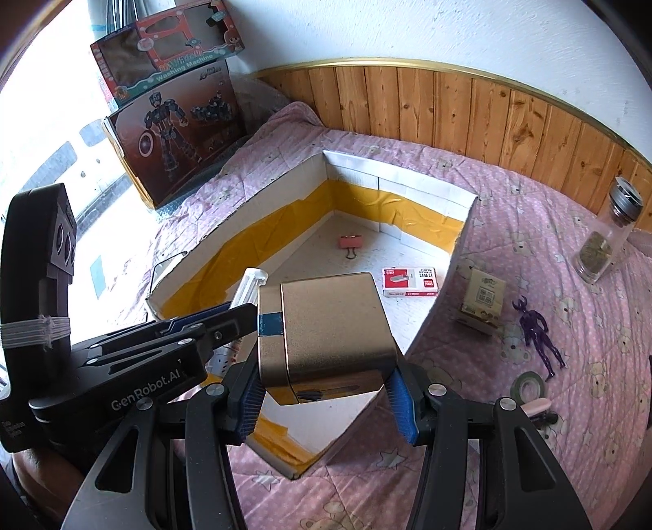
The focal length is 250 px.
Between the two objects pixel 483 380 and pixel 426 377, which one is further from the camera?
pixel 483 380

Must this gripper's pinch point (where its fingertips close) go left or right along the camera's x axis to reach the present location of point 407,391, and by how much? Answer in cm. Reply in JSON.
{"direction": "right", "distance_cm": 2.7}

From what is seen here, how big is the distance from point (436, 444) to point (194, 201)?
639mm

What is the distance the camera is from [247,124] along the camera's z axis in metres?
0.744

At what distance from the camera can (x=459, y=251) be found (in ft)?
0.686

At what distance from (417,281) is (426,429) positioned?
25.0 centimetres

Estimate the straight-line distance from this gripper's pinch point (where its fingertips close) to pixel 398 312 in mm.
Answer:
183

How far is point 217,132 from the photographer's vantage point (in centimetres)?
67.5

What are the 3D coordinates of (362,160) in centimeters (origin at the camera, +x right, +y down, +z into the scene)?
(4.6, -14.9, 29.5)

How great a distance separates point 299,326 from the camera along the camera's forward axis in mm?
92

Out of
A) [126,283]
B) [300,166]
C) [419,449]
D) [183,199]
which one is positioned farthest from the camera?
[183,199]

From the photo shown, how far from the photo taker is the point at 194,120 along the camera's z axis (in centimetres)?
57.7

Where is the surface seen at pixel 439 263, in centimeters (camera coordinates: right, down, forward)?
(15.6, -1.8, 31.9)

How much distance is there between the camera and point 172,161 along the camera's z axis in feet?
1.895

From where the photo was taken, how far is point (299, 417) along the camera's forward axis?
0.765 feet

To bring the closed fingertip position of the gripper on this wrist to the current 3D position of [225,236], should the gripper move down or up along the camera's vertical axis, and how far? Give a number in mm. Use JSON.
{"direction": "up", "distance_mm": 82}

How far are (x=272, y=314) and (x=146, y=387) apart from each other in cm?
5.9

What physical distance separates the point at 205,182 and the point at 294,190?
1.408ft

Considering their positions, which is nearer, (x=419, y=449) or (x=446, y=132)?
(x=419, y=449)

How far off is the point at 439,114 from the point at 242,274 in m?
0.560

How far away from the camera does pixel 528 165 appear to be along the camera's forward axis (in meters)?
0.402

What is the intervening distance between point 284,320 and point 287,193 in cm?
25.3

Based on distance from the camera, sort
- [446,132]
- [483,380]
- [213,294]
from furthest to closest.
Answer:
[446,132] > [213,294] > [483,380]

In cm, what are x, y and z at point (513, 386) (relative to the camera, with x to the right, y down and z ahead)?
(21.2, 12.4, 20.3)

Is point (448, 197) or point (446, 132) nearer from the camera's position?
point (448, 197)

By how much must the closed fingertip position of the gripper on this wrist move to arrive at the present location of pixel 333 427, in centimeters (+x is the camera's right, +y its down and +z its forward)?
(0.6, 11.7, 9.4)

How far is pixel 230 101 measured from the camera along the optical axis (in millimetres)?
653
